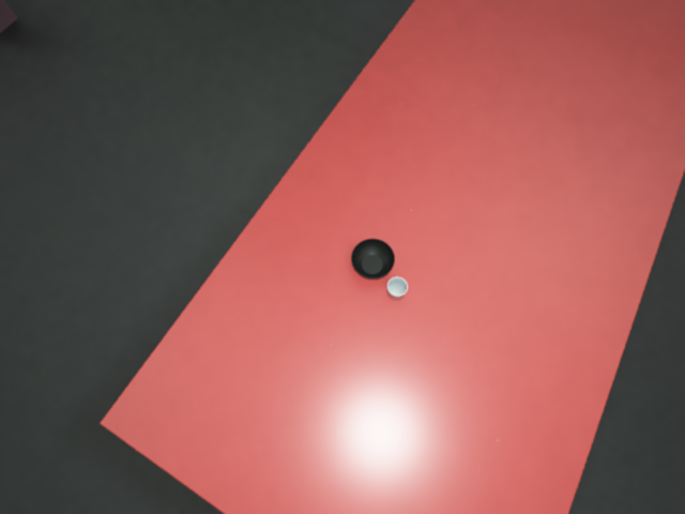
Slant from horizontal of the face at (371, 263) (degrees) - 0 deg
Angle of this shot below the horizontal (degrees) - 66 deg
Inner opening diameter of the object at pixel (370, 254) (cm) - 9.2cm
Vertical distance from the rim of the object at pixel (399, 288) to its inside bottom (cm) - 3.3cm
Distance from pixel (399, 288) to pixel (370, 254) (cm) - 10.2cm
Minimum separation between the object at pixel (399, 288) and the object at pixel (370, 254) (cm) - 1.2cm
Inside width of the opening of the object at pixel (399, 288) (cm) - 4.0cm
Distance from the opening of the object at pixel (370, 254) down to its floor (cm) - 3.5cm
